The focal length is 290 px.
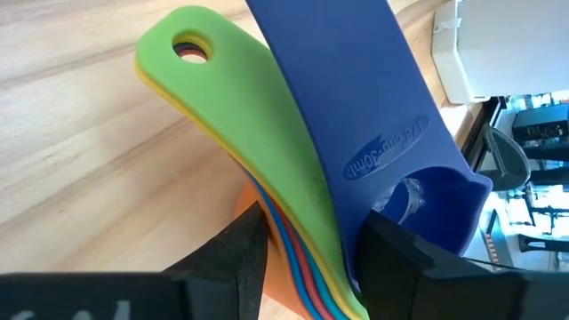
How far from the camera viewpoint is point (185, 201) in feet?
0.43

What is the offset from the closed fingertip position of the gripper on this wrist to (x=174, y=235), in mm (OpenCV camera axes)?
(-57, 14, 17)

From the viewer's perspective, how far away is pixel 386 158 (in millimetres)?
86

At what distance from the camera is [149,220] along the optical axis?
120 mm

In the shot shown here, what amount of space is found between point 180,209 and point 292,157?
72mm

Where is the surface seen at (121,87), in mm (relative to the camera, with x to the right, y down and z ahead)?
(-65, -30, 117)

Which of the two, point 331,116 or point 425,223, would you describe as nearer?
point 331,116

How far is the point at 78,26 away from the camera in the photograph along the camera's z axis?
10.9 cm

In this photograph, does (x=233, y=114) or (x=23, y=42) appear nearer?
(x=233, y=114)

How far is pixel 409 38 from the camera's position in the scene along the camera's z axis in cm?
28.9

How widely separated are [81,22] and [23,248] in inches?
3.32

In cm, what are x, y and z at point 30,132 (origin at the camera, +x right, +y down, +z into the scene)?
(-8.6, -1.0, 9.8)

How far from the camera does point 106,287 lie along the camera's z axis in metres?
0.03

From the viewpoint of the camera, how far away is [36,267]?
96 mm

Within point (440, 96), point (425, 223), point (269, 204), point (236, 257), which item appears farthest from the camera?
point (440, 96)

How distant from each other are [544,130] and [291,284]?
14.922ft

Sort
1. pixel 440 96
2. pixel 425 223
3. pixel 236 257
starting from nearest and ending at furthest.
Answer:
pixel 236 257 → pixel 425 223 → pixel 440 96

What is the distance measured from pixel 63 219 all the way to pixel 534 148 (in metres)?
4.55

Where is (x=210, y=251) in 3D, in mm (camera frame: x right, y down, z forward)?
(-16, 21, 66)

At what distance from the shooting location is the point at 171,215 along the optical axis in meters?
0.13

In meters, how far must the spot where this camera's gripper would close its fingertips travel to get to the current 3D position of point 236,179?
0.05

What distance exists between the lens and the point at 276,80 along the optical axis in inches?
3.11

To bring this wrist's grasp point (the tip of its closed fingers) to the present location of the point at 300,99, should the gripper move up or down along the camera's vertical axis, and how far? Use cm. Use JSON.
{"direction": "up", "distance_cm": 3.5}

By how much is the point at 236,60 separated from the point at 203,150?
0.07m

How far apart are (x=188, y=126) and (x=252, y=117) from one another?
0.222ft

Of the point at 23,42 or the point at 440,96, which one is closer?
the point at 23,42

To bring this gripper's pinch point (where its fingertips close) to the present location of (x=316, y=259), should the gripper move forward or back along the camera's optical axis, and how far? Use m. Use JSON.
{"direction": "back", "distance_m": 0.022}
